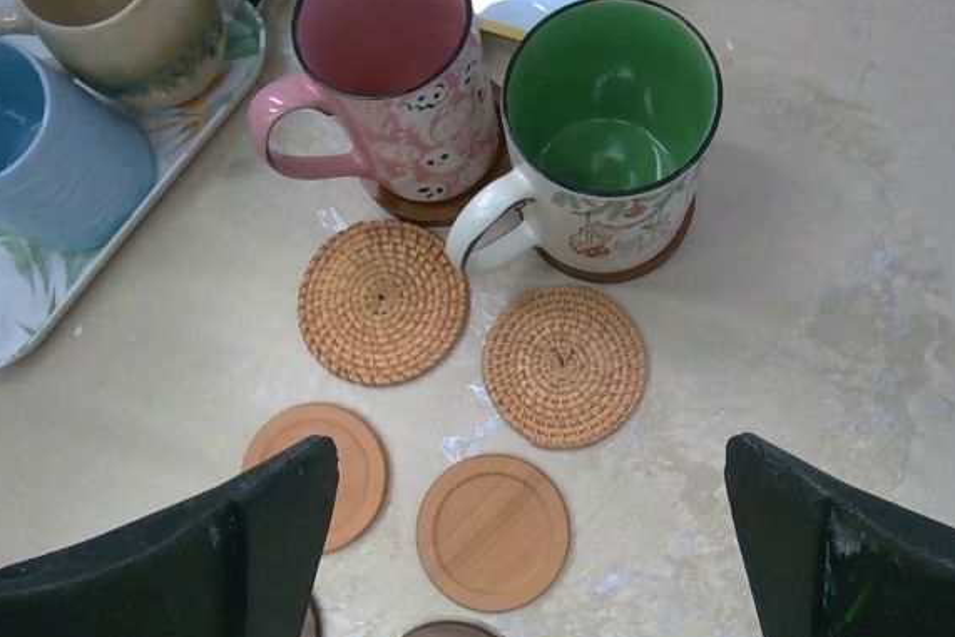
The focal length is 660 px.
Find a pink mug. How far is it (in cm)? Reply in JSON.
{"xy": [387, 45], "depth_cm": 34.5}
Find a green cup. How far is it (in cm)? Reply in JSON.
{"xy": [614, 92], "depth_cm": 37.3}
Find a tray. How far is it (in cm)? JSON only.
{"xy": [34, 283], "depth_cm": 42.6}
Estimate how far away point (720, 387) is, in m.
0.394
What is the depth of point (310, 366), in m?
0.411
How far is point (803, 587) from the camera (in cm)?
10.6
